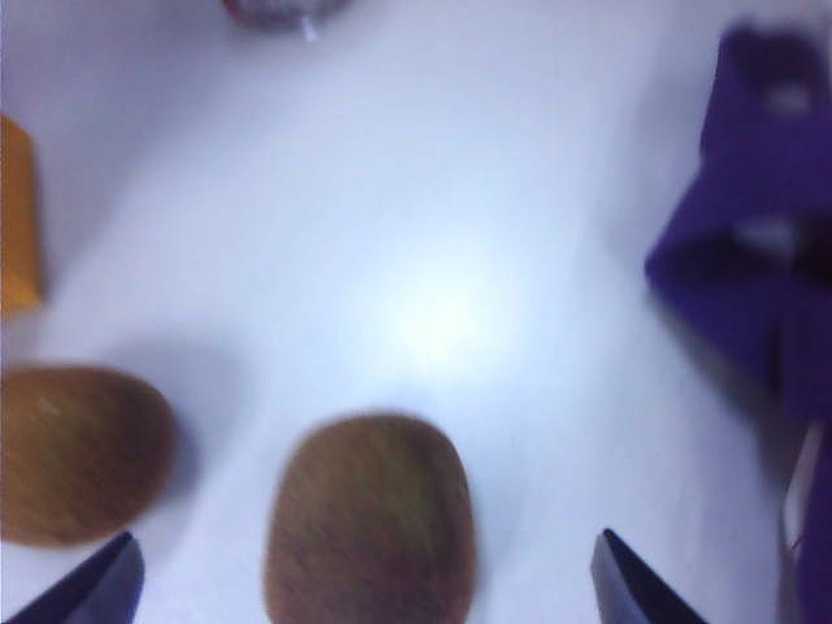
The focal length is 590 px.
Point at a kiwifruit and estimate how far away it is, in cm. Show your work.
Position in the image: (371, 542)
Opposite edges: (273, 518), (471, 518)
Apparent span = 471 - 273 = 198 px
Actual span: about 5.4 cm
Depth = focal length * actual span / apparent span = 590 * 5.4 / 198 = 16.1 cm
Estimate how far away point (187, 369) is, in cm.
22.9
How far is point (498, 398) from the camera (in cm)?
20.9
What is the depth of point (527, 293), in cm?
22.2
